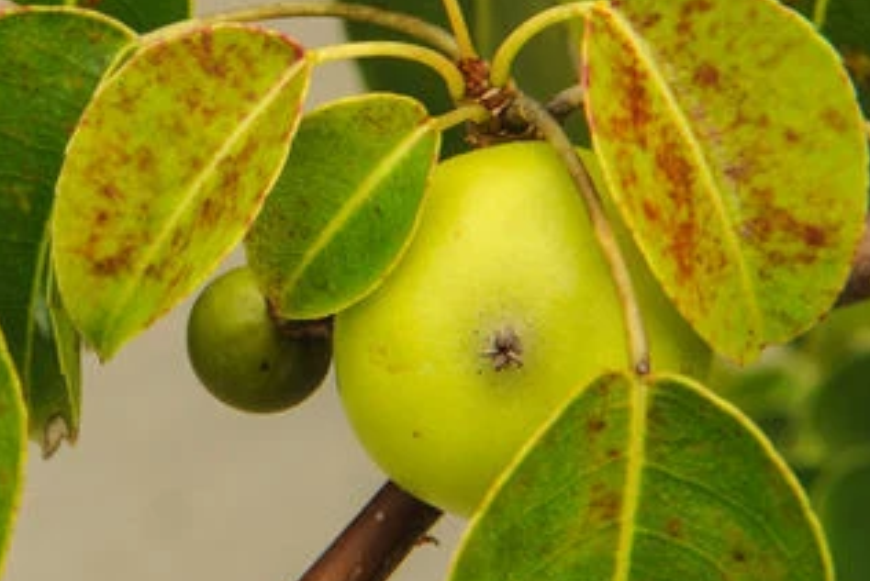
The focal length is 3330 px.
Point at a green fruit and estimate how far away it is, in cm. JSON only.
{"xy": [488, 326], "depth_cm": 30.5}
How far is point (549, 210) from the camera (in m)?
0.307
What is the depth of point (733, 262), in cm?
29.0
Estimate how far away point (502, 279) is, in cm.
30.5
